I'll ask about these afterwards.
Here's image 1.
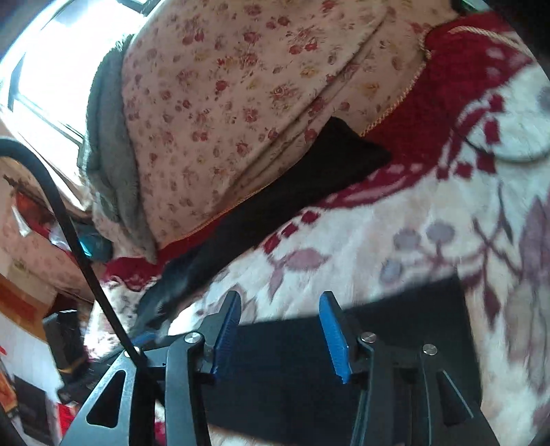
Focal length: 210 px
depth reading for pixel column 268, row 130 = 30.3cm.
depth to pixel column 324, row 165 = 26.6cm.
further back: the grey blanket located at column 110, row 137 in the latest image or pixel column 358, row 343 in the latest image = The grey blanket located at column 110, row 137 in the latest image.
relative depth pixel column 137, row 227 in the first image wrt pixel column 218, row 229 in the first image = 21.7cm.
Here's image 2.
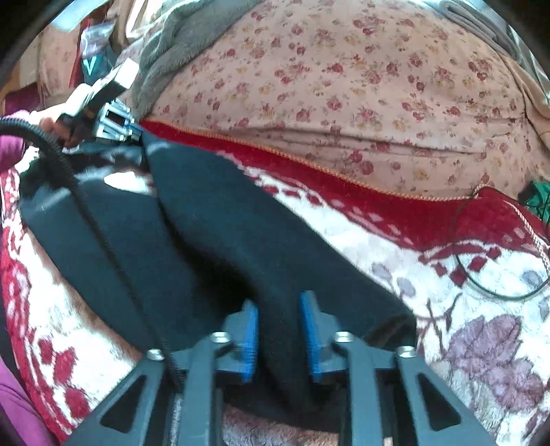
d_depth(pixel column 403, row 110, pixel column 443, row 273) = 7.6cm.
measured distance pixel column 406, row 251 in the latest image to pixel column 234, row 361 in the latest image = 24.1cm.
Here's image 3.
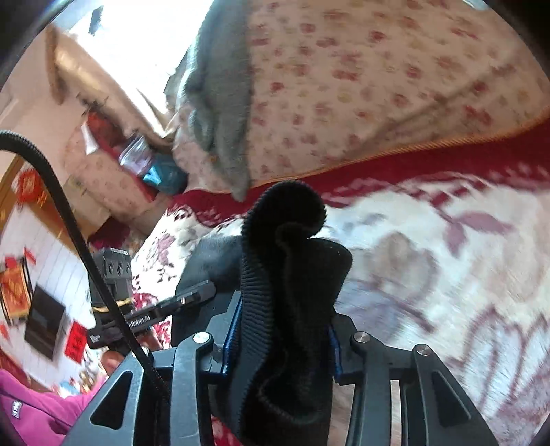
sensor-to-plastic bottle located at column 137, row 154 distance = 88.7cm.
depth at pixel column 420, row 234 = 16.8cm.
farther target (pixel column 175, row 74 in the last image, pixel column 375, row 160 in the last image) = Pixel column 175, row 74 in the last image.
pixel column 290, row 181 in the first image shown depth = 29.0cm.
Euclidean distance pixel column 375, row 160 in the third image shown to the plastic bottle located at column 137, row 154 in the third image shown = 113.2cm.
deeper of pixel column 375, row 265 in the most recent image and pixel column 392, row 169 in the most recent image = Pixel column 392, row 169 in the most recent image.
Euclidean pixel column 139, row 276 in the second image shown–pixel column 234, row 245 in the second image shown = 7.0cm.
